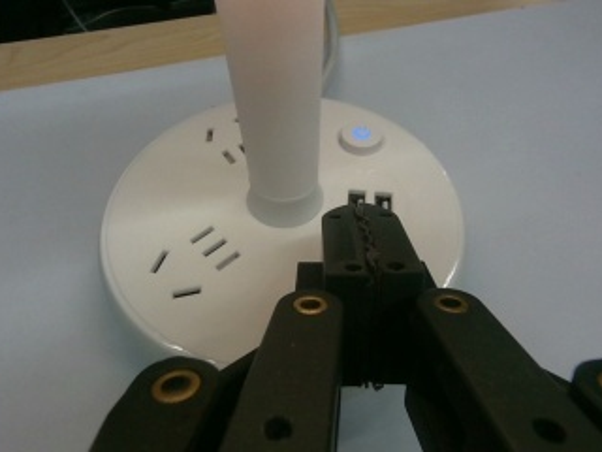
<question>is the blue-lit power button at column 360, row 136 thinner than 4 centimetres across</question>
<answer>Yes.</answer>
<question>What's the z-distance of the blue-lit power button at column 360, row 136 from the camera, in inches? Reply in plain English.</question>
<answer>The camera is separated from the blue-lit power button at column 360, row 136 by 5.8 inches.</answer>
